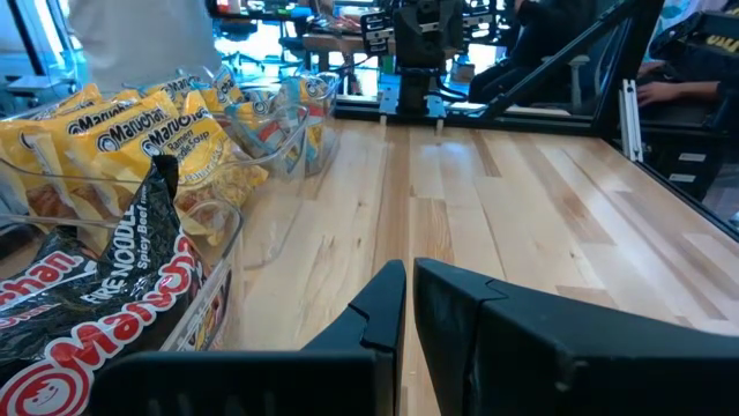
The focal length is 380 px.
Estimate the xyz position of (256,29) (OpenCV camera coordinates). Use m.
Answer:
(-1.104, -1.733, 3.529)

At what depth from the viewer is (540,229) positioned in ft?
1.362

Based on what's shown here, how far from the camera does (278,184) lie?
0.482 m

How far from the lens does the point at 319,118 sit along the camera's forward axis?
1.627ft

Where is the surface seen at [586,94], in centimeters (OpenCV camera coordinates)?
(44.2, -24.5, 77.0)

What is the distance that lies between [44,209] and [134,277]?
0.819 ft

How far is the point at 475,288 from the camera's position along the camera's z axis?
7.3 centimetres

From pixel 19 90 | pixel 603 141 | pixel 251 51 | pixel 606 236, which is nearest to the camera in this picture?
pixel 606 236

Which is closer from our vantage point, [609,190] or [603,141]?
[609,190]

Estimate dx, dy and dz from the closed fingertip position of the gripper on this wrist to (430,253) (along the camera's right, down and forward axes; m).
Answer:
(0.046, 0.022, 0.258)

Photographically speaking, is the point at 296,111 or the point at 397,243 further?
the point at 296,111

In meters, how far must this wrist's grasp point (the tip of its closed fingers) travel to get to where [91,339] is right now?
0.105

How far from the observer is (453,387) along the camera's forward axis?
0.228 feet

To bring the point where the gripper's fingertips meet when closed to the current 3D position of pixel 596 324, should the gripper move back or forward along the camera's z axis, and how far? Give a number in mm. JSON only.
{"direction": "back", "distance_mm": 61}

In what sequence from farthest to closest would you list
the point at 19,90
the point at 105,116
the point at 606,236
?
the point at 19,90, the point at 606,236, the point at 105,116

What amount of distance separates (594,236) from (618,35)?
442mm

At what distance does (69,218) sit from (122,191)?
72mm

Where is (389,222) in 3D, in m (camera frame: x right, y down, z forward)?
(0.018, 0.012, 0.415)

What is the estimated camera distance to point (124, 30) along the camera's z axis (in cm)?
45.8

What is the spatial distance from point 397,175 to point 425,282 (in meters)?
0.438

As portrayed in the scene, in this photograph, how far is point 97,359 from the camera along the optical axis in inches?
4.76

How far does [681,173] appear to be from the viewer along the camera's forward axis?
0.729 m

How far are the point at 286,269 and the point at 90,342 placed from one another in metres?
0.217

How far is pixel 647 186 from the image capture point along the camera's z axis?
0.526 meters

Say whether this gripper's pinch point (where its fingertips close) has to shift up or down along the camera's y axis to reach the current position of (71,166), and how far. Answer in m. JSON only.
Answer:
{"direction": "up", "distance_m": 0.055}

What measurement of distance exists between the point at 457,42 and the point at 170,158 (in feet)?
1.474

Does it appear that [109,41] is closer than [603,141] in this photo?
Yes
